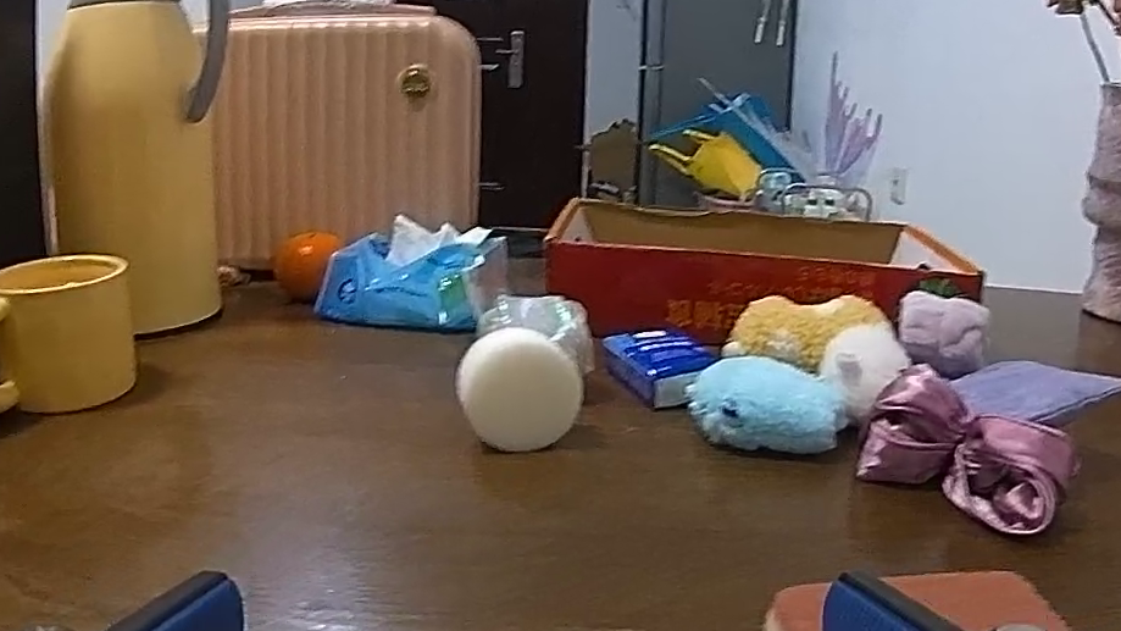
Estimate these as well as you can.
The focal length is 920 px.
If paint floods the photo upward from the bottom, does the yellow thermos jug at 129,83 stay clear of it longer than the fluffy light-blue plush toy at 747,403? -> yes
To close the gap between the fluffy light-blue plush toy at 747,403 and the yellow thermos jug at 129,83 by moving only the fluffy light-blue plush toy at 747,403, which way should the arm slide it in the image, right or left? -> left
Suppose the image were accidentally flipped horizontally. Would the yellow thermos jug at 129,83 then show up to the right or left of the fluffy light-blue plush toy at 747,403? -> right
